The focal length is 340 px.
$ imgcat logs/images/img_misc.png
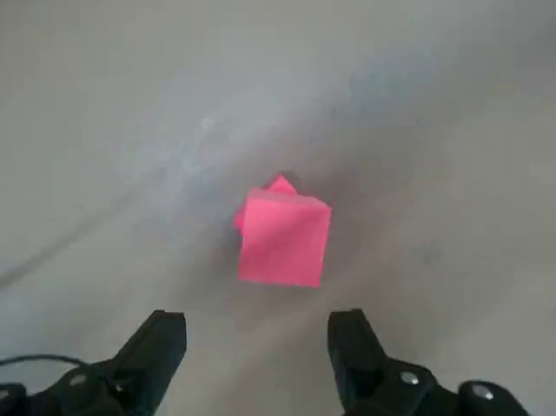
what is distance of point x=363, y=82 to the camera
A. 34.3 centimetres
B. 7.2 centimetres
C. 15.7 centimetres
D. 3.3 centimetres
A. 34.3 centimetres
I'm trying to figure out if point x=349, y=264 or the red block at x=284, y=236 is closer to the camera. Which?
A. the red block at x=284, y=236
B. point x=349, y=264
A. the red block at x=284, y=236
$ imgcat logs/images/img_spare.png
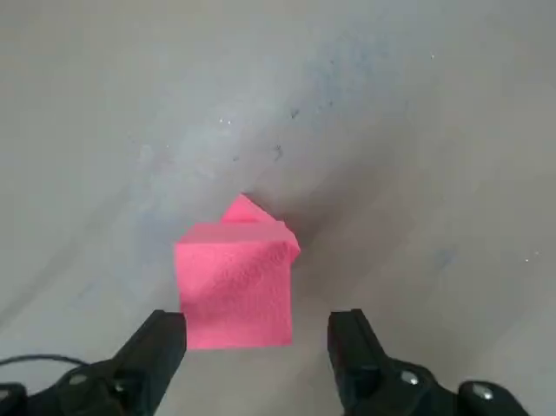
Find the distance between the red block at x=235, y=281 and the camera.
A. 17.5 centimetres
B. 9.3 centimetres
A. 17.5 centimetres
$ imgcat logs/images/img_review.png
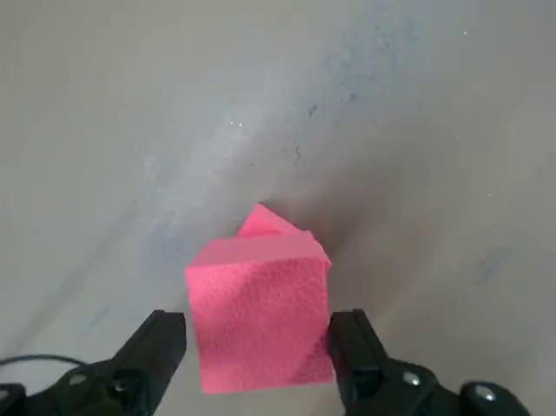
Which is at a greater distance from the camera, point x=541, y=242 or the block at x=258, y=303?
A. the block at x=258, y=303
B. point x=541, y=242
B. point x=541, y=242
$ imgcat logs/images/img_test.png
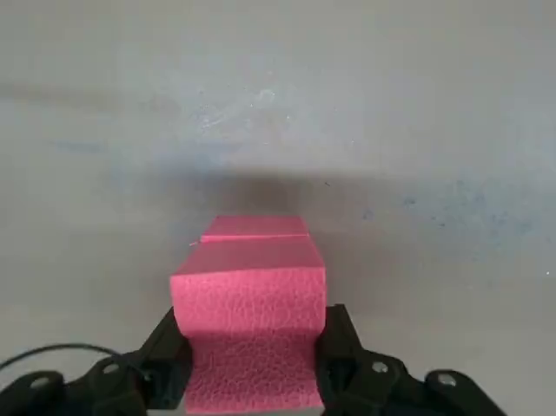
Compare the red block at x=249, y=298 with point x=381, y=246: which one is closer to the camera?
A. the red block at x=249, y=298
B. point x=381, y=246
A. the red block at x=249, y=298
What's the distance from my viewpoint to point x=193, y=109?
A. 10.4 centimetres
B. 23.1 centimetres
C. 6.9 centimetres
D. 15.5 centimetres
B. 23.1 centimetres
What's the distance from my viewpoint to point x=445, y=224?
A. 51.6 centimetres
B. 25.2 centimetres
B. 25.2 centimetres
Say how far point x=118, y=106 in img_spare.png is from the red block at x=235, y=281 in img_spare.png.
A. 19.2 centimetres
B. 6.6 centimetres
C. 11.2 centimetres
A. 19.2 centimetres
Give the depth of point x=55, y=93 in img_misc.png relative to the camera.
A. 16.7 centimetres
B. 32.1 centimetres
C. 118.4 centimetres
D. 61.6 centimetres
B. 32.1 centimetres
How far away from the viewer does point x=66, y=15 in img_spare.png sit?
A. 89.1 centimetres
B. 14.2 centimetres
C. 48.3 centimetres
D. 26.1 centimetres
D. 26.1 centimetres
